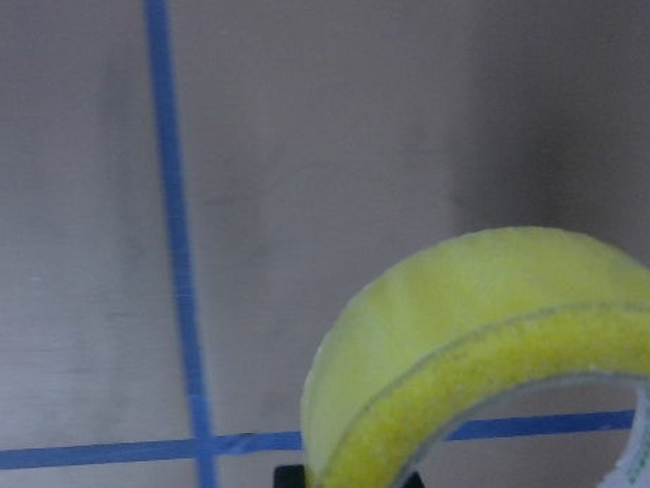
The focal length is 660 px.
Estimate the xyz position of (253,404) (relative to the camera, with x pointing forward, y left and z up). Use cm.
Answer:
(31.3, 3.5, -7.7)

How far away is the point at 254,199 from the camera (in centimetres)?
29.9

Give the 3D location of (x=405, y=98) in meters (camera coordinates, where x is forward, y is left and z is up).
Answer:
(0.296, -0.035, 0.065)

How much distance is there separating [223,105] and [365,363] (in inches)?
7.33

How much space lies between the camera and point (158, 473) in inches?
12.43

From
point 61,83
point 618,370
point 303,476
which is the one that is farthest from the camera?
point 61,83

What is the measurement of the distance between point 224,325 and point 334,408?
177mm

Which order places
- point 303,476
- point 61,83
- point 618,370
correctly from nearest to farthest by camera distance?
point 618,370 → point 303,476 → point 61,83

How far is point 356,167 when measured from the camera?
29.9 cm

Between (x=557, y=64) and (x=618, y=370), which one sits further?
(x=557, y=64)

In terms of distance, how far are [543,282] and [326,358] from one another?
5.5 cm

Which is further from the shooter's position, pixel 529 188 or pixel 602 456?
pixel 602 456

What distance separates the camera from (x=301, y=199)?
0.984 feet

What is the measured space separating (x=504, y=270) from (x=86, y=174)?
215 mm

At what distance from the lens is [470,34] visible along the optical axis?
0.29 meters

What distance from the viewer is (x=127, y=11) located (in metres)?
0.28

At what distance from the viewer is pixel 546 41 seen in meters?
0.30

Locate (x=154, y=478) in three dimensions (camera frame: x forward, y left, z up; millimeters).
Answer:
(316, 84, -116)

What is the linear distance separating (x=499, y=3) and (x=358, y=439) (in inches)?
9.08

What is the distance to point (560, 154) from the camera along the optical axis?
30.5cm

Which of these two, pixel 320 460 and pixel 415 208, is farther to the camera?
pixel 415 208

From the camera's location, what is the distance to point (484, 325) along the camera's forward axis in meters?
0.12

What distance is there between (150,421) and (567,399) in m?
0.20
